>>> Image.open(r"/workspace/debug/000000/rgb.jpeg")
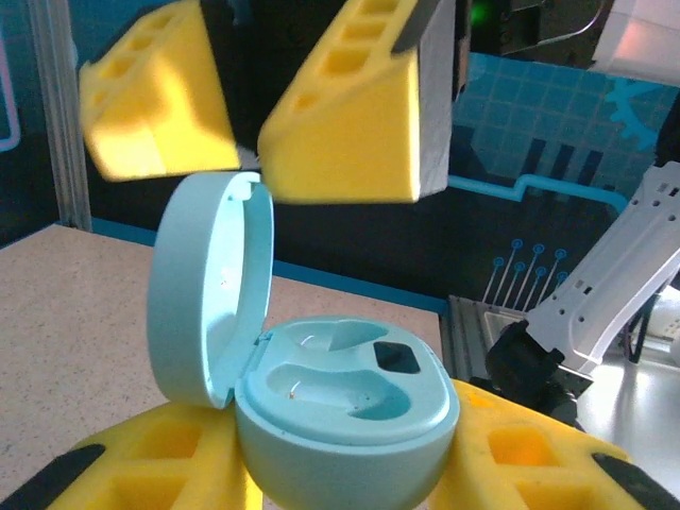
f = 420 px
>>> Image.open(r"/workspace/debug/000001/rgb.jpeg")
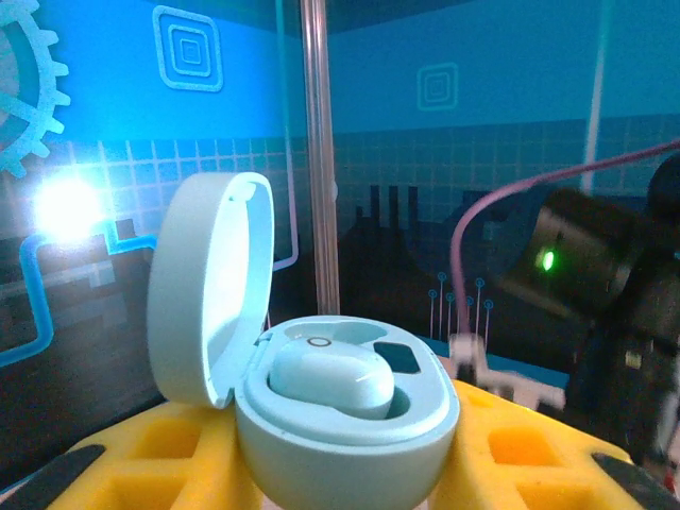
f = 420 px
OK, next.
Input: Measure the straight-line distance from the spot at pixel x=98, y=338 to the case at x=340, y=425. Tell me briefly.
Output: Estimated: 634 mm.
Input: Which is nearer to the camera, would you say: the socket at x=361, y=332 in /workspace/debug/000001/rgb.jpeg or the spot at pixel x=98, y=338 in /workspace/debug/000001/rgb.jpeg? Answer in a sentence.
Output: The socket at x=361, y=332 in /workspace/debug/000001/rgb.jpeg is nearer the lens.
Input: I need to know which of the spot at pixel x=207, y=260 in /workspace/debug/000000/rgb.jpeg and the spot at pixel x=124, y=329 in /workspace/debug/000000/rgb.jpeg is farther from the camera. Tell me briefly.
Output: Probably the spot at pixel x=124, y=329 in /workspace/debug/000000/rgb.jpeg.
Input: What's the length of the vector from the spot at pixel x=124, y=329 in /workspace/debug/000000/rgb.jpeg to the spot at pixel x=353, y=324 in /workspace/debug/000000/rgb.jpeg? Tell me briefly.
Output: About 520 mm, straight-line.
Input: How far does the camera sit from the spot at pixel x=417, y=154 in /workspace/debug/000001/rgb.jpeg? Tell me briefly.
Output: Around 770 mm.
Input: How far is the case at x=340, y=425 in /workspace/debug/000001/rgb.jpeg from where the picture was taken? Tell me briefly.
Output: Roughly 58 mm from the viewpoint.
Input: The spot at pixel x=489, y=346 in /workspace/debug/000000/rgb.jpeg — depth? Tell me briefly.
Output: Maybe 626 mm.
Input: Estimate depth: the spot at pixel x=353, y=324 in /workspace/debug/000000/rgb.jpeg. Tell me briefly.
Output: Depth: 101 mm.
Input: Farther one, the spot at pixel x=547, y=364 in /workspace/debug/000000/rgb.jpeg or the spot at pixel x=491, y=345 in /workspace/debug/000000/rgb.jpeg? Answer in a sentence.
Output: The farther one is the spot at pixel x=491, y=345 in /workspace/debug/000000/rgb.jpeg.
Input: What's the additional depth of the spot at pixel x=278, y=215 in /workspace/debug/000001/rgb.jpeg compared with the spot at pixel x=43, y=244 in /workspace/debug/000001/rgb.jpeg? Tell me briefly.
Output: Just about 319 mm.
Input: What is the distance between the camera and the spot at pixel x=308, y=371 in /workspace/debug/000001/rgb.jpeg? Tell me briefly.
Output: Somewhere near 68 mm.
